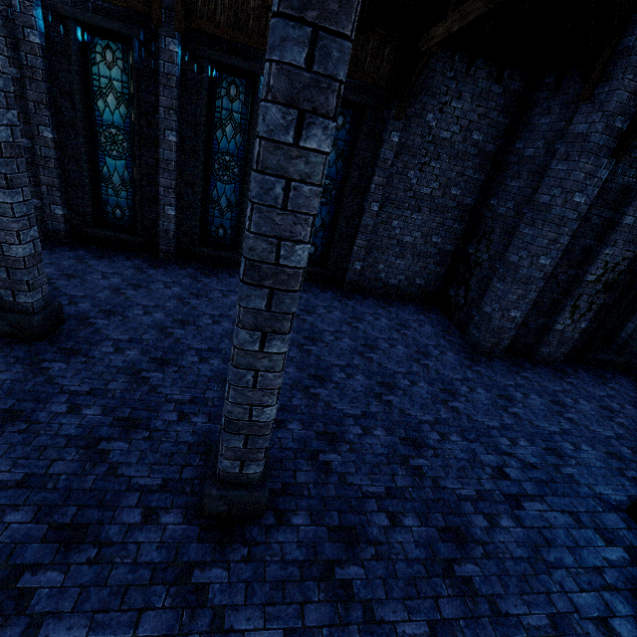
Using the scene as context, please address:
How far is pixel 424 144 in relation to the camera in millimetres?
9336

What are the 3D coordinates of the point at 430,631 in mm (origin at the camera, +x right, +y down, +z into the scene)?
(1143, 3194, 3250)

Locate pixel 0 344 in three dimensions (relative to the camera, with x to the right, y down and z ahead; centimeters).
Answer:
(-537, 45, 538)

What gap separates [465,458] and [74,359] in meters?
6.92

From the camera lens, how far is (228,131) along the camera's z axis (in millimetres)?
9000

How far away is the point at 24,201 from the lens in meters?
4.89

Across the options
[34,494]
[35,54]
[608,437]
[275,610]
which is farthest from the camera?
[35,54]

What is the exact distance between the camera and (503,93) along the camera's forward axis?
893cm

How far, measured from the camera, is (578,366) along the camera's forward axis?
9961 mm

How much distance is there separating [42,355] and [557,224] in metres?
10.9

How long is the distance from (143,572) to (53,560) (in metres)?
0.86

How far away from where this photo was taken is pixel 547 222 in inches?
292

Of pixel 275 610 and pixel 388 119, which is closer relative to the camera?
pixel 275 610

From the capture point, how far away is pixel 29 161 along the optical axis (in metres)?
8.44

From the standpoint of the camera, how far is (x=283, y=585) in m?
3.31

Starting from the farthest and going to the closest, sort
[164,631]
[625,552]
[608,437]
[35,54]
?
[35,54], [608,437], [625,552], [164,631]

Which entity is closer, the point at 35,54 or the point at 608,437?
the point at 608,437

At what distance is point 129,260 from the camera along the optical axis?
31.1ft

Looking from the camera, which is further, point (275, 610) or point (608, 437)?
point (608, 437)

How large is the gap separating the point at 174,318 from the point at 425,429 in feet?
19.1

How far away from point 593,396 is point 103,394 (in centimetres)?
1125

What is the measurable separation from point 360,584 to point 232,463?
1.93m

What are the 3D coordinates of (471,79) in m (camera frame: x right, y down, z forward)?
(4.17, -6.53, 8.69)
